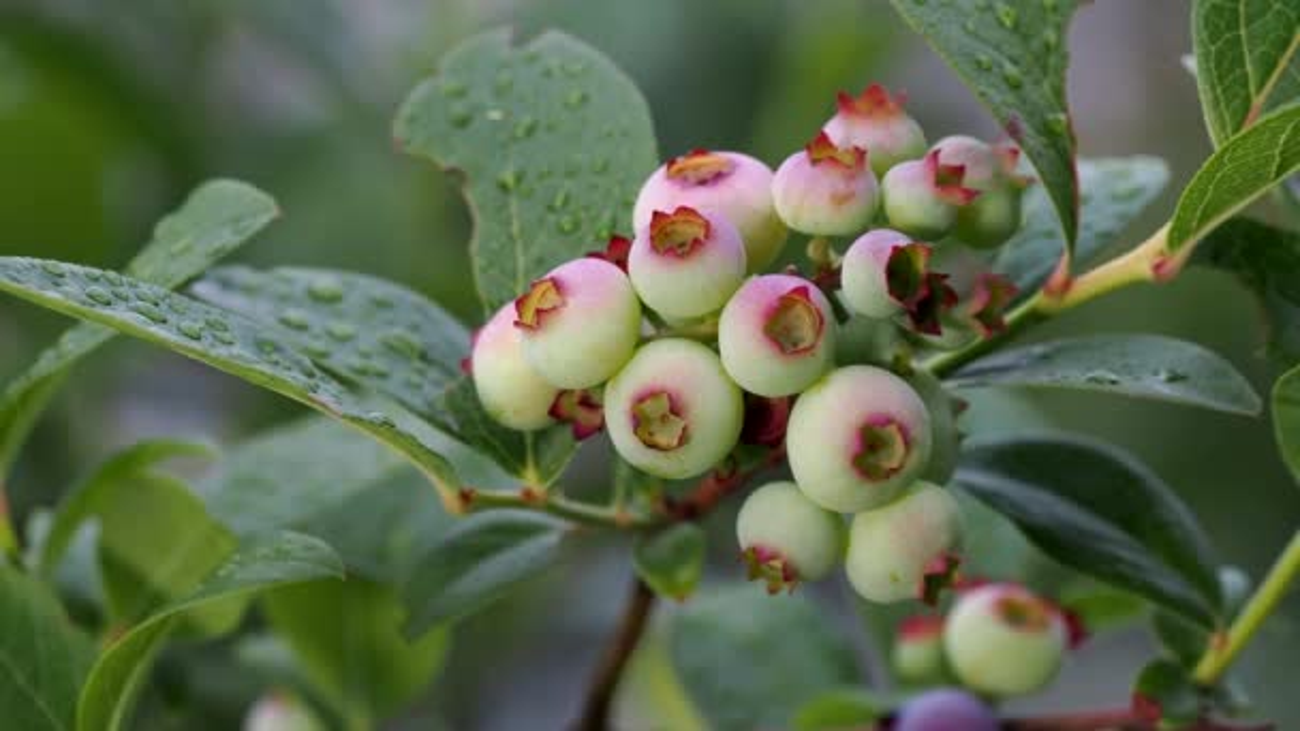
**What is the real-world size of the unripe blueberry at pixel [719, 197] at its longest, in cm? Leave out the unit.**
1.1

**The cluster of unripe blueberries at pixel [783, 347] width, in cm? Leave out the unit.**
4.4

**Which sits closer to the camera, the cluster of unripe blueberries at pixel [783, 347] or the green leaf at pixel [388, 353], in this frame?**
cluster of unripe blueberries

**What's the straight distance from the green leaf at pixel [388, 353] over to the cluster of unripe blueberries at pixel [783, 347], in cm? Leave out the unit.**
4.4

